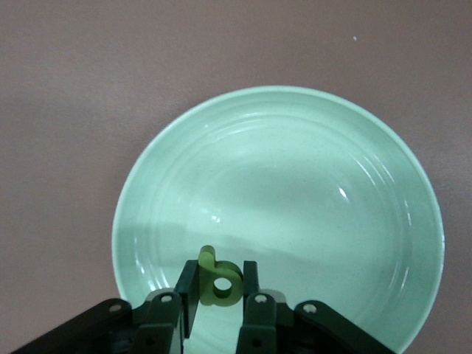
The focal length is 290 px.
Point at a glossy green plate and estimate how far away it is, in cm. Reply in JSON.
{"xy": [284, 177], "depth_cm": 19.0}
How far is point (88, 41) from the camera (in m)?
0.189
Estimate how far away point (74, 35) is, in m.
0.189
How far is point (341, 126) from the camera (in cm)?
17.5
